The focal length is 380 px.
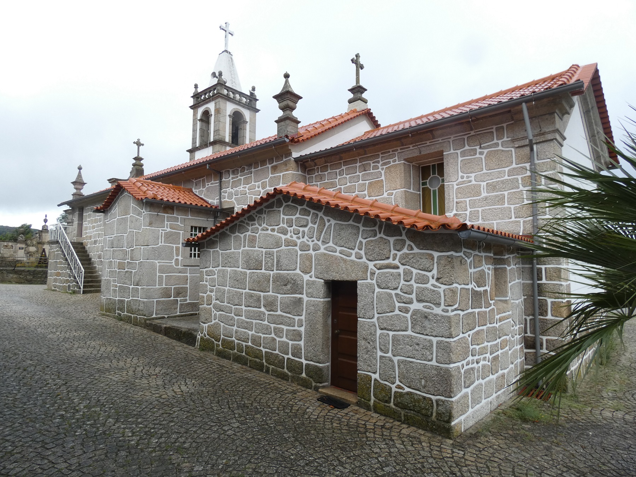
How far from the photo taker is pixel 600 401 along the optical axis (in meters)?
5.11

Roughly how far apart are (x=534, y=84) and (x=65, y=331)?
1067cm

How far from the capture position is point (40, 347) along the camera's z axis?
22.7 feet

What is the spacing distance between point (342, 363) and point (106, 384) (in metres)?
3.23

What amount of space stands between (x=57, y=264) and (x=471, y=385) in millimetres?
18302

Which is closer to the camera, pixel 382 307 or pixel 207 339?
pixel 382 307

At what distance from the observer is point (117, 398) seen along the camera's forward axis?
4.72m

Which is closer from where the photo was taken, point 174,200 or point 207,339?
point 207,339

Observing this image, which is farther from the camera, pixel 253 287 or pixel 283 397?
pixel 253 287

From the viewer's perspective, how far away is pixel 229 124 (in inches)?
709

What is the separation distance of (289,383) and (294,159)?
542 centimetres

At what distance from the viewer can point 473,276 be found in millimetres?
4324

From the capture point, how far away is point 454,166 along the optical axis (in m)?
6.70

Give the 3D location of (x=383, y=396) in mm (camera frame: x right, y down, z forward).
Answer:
(762, 1839, 4402)

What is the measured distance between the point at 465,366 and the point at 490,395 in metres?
0.92

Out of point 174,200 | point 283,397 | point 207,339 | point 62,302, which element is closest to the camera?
point 283,397

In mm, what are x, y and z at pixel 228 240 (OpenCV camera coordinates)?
(-1549, 34, 6574)

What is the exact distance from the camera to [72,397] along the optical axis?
469cm

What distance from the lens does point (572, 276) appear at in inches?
230

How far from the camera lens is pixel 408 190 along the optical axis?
7.46 metres

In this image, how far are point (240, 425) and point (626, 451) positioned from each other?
3897mm

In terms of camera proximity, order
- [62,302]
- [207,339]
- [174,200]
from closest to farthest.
[207,339] → [174,200] → [62,302]

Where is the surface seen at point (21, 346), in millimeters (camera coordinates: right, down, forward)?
(-5435, 1987, 6945)
